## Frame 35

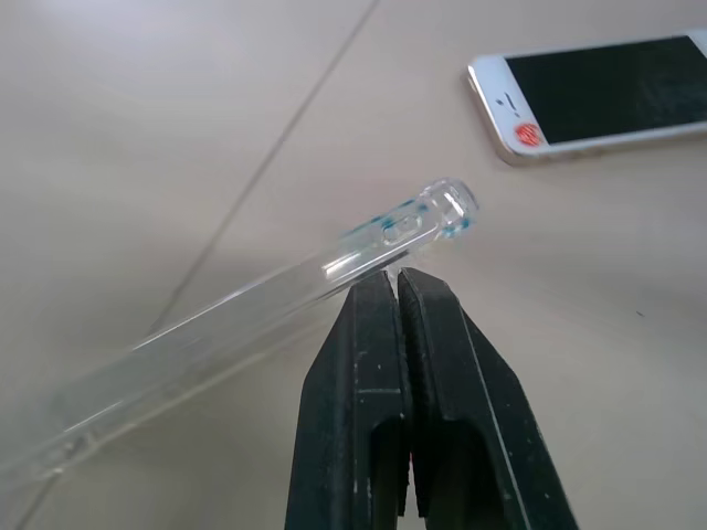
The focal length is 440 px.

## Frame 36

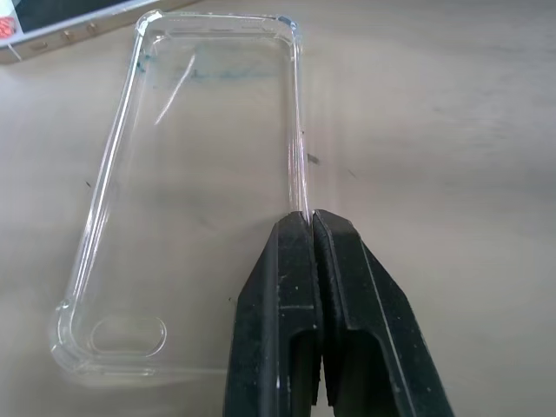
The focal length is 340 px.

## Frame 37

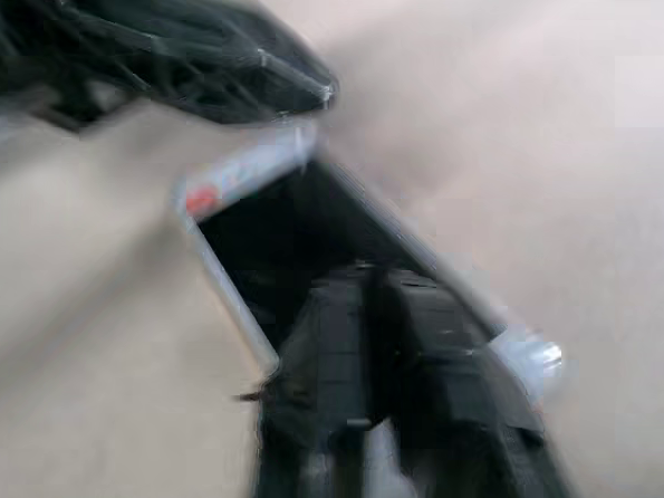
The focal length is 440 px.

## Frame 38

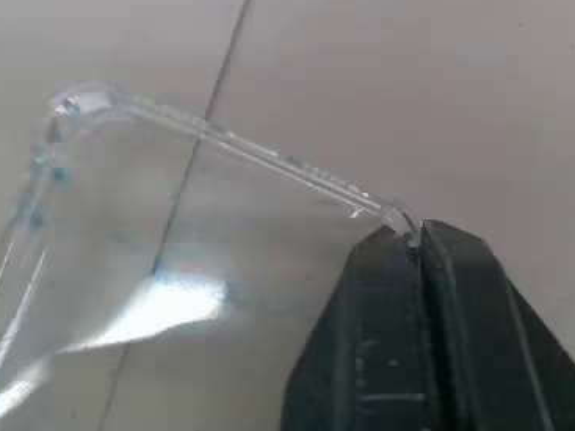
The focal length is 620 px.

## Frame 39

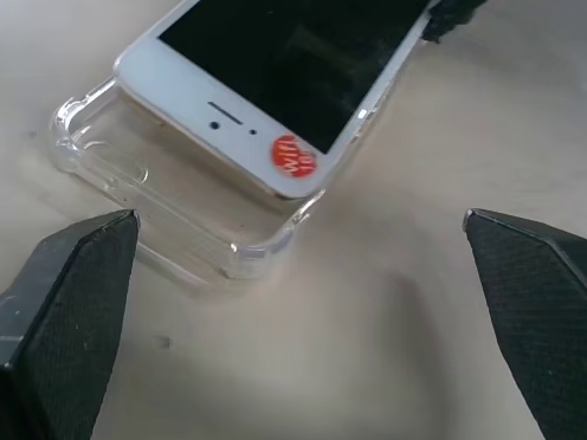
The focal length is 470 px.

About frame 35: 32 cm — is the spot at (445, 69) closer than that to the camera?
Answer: Yes.
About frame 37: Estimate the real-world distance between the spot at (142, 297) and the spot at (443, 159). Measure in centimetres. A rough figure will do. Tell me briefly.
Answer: 11 cm
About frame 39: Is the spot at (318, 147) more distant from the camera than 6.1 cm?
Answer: Yes.
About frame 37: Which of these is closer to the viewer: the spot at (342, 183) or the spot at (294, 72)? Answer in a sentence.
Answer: The spot at (294, 72) is closer.
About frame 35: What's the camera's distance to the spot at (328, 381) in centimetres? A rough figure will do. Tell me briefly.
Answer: Roughly 6 cm from the viewpoint.
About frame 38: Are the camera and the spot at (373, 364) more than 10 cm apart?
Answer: No.
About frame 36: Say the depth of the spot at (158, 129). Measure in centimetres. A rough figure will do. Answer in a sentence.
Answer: I'd estimate 12 cm.
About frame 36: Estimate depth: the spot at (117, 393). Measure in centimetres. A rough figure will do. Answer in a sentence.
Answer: It's about 8 cm away.
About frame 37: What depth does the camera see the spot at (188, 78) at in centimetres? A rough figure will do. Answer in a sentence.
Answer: I'd say 10 cm.
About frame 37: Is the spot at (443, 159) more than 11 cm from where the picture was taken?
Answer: Yes.
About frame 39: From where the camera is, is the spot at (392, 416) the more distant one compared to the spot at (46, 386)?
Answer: Yes.
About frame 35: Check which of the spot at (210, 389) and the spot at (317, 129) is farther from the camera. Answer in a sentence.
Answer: The spot at (317, 129) is further away.
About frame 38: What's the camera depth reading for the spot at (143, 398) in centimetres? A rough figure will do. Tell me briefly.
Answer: About 11 cm from the camera.
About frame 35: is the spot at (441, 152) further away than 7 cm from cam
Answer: Yes.
